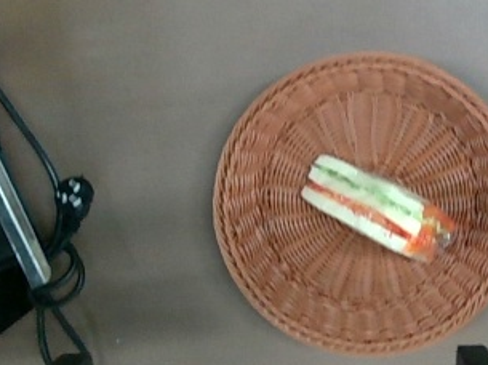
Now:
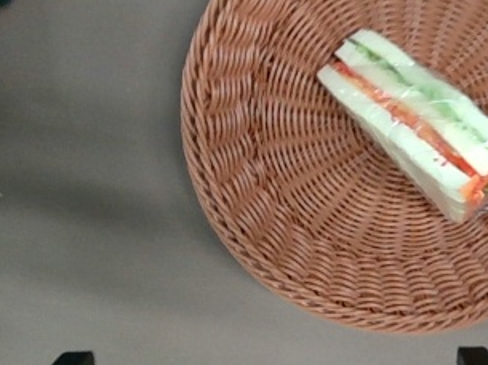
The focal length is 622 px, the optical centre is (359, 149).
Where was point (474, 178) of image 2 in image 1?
[411, 239]
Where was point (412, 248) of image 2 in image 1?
[406, 287]
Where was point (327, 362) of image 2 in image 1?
out of view
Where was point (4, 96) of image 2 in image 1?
[102, 274]
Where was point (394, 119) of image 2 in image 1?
[355, 213]
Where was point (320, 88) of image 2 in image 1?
[306, 202]
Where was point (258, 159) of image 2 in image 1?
[281, 261]
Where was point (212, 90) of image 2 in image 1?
[235, 229]
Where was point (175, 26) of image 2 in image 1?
[198, 191]
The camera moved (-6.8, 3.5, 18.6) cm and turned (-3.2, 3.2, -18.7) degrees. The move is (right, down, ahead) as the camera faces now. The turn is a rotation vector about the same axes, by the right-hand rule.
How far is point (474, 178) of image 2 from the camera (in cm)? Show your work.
Same point in image 1: (411, 239)
Lens distortion: small
Corrected for the turn = (411, 239) rotated by (3.2, -3.2, 18.7) degrees = (351, 210)
Disparity in x = 351 - 474 = -123 px
Pixels from centre = 351 - 359 = -8 px
Depth = (focal length * move right - pixels from centre * move ahead) / disparity = (622 * (-6.8) - (-8) * 18.6) / (-123) = (-4229.6 - (-148.8)) / (-123) = -4080.8 / (-123) = 33.2 cm
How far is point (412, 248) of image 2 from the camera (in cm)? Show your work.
Same point in image 1: (406, 287)
Lens distortion: small
Corrected for the turn = (406, 287) rotated by (3.2, -3.2, 18.7) degrees = (331, 254)
Disparity in x = 331 - 412 = -81 px
Pixels from centre = 331 - 359 = -28 px
Depth = (focal length * move right - pixels from centre * move ahead) / disparity = (622 * (-6.8) - (-28) * 18.6) / (-81) = (-4229.6 - (-520.8)) / (-81) = -3708.8 / (-81) = 45.8 cm
